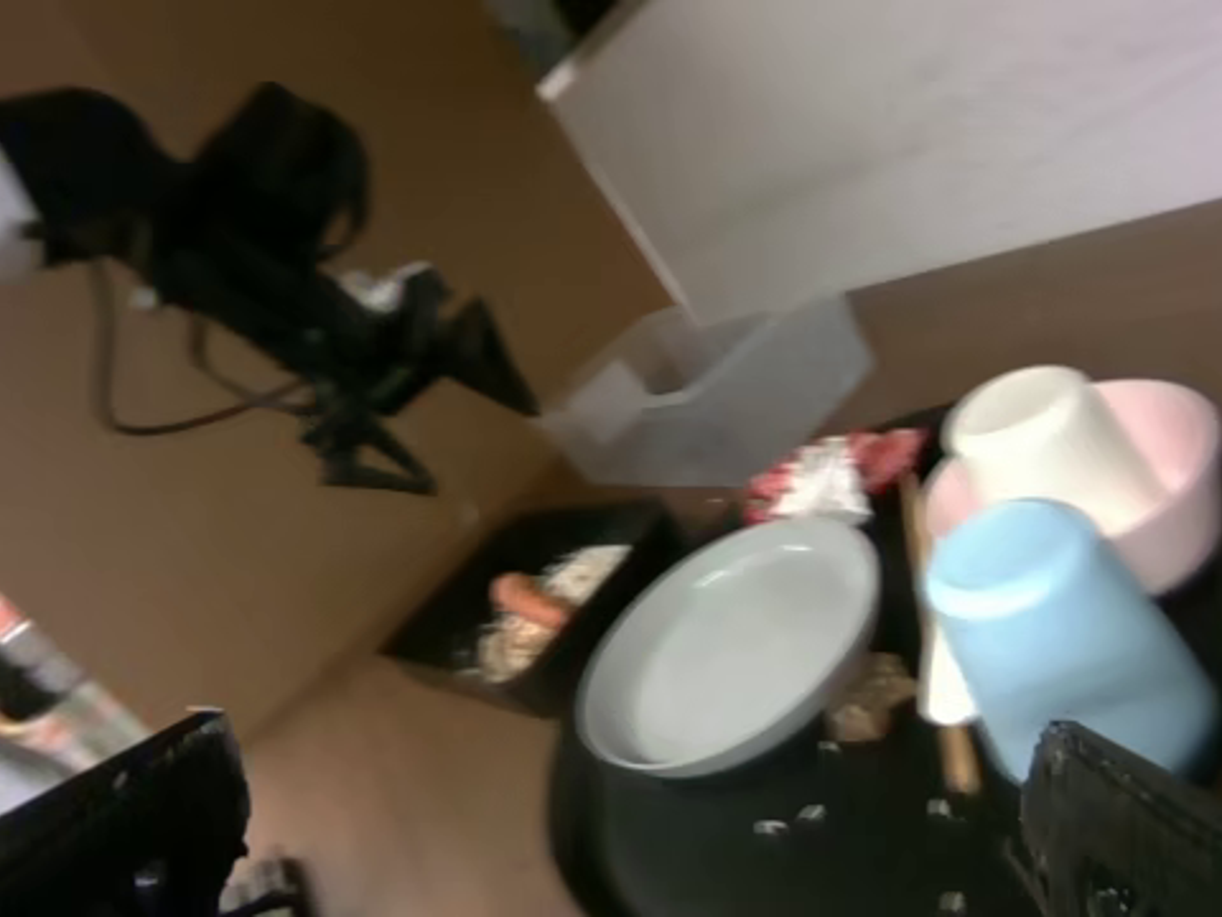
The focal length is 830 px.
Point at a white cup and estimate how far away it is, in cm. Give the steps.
Pixel: (1034, 436)
Endpoints: (986, 503), (1111, 415)
Size in pixels = sqrt((1111 - 986)**2 + (503 - 415)**2) = 153 px
Actual size ~ 5.7 cm
Distance = focal length * actual size / size in pixels = 830 * 5.7 / 153 = 30.9 cm
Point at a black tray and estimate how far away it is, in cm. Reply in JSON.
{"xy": [660, 852], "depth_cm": 37.7}
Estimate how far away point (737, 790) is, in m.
0.381
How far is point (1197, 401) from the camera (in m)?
0.334
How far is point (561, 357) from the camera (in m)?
1.087
